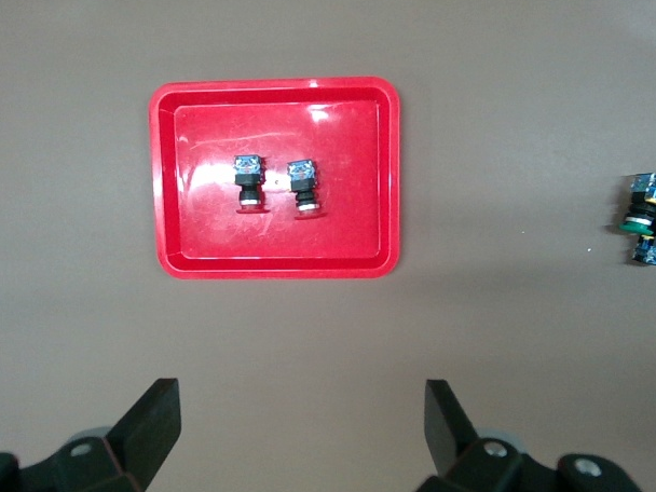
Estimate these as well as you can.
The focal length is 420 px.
how about the tray located at (196, 233), is it farther than 100 centimeters from the camera
Answer:
no
Pixel (455, 341) and the tray located at (196, 233): distance in centimetres?
Answer:
40.5 centimeters
Depth to pixel (341, 220), please. In centimetres, please.
Answer:
59.0 centimeters
depth of pixel (455, 341)
In centimetres, please.
Answer:
60.3 centimeters
How far off is pixel (52, 423) from whoever took this picture in centimetres?
Answer:
64.7 centimeters
